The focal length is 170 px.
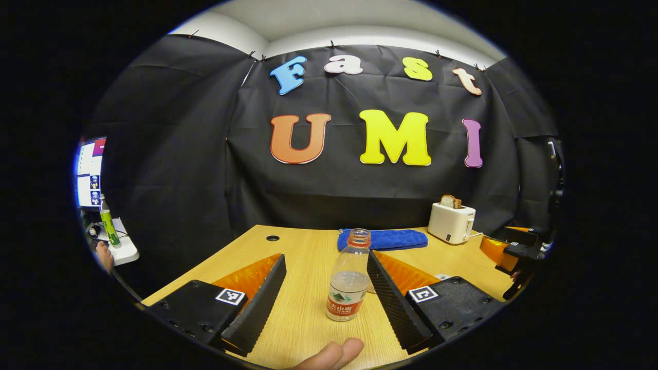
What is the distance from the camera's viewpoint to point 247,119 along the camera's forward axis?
721 mm

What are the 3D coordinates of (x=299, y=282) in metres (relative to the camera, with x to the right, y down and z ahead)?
(-0.069, 0.264, 0.341)

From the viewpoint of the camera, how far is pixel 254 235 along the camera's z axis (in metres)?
0.609

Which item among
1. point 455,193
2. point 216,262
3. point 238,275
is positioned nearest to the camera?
point 238,275

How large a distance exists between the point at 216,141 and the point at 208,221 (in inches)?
17.77

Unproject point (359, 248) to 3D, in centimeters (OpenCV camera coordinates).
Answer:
(3.9, 8.3, 18.4)

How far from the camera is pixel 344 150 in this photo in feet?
2.331

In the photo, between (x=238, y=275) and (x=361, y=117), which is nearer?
(x=238, y=275)

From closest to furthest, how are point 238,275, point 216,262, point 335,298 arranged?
point 238,275, point 335,298, point 216,262

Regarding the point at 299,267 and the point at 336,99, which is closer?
the point at 299,267

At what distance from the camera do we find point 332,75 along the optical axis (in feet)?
2.278

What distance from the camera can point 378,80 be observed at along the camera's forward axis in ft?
2.172

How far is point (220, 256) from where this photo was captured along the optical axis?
39.2cm

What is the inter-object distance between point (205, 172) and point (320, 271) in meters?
0.689

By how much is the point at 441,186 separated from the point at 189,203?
1.166 m

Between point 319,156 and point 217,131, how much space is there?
21.70 inches

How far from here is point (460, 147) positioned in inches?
23.45

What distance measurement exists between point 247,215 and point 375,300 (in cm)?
71.3

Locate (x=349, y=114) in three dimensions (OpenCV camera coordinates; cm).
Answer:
(10.6, -39.7, 69.6)

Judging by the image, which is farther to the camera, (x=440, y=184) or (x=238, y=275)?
(x=440, y=184)

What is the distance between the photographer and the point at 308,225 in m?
0.737

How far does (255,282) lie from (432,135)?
871 mm

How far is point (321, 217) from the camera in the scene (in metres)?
0.728
